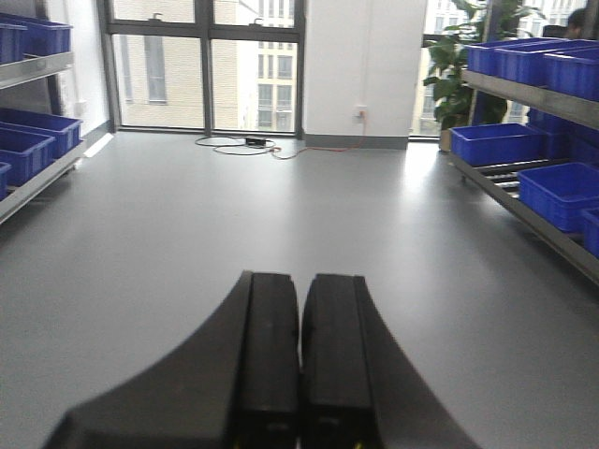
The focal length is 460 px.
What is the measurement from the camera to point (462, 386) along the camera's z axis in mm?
1373

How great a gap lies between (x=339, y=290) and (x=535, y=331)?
1.798 m

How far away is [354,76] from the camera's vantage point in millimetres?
3684

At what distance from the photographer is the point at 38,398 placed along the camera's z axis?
1264mm

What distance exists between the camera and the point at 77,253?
2.013 metres

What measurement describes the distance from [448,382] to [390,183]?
1828mm

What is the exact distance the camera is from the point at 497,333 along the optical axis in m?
1.621

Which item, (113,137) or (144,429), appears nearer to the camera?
(144,429)

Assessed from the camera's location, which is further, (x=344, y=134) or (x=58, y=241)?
(x=344, y=134)

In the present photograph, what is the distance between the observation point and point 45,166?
2361mm

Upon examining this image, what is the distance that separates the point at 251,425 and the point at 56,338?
1652 mm

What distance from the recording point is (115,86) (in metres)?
3.871

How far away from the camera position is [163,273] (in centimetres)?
189.7

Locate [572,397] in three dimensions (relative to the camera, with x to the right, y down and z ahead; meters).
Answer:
(0.820, 0.563, 1.351)

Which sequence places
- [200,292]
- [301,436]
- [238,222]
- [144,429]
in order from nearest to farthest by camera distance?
[144,429], [301,436], [200,292], [238,222]

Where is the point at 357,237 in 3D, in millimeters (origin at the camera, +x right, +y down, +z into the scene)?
(337, 165, 2298)

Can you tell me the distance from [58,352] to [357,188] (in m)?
1.998

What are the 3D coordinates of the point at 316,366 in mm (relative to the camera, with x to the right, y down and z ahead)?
(5, 32, 92)

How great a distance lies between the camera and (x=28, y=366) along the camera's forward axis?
137.8cm

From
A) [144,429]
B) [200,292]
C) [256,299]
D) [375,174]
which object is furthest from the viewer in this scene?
[375,174]

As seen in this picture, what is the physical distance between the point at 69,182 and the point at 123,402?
3.056 meters

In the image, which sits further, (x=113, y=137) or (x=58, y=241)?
(x=113, y=137)

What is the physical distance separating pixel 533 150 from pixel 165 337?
91.04 inches
